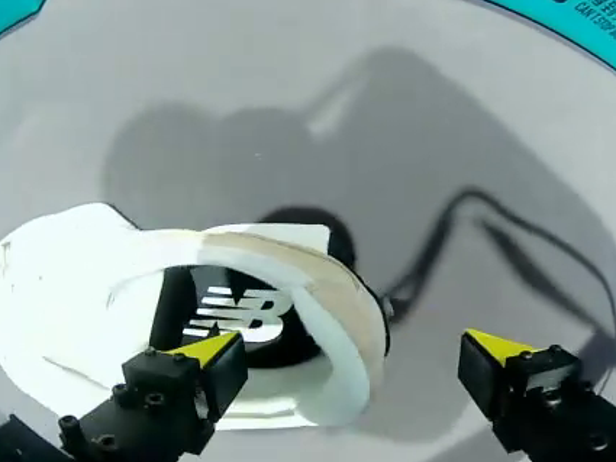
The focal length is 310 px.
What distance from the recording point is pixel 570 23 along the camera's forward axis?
17.2cm

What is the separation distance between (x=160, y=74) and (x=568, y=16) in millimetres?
376

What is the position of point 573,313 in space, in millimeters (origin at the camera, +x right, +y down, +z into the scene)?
(253, 84, 208)

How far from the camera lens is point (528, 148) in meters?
0.200

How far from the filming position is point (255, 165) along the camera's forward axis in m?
0.190

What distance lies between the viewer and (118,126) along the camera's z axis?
183mm

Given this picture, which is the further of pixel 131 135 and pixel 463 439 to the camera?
pixel 463 439

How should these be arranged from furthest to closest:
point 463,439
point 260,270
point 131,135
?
point 463,439 → point 131,135 → point 260,270

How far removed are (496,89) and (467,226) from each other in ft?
0.396

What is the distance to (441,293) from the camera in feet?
0.654

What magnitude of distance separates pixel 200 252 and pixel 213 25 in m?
0.179

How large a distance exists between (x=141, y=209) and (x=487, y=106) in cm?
26.6

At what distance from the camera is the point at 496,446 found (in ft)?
0.682

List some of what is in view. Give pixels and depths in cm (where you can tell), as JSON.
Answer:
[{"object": "black insole", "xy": [239, 315], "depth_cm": 15.2}, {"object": "heel wall", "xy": [338, 328]}]

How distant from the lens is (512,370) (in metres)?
0.063

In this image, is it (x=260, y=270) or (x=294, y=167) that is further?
(x=294, y=167)

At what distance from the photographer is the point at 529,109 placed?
0.653ft

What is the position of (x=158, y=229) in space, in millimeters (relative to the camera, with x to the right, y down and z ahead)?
(-100, -1, 188)
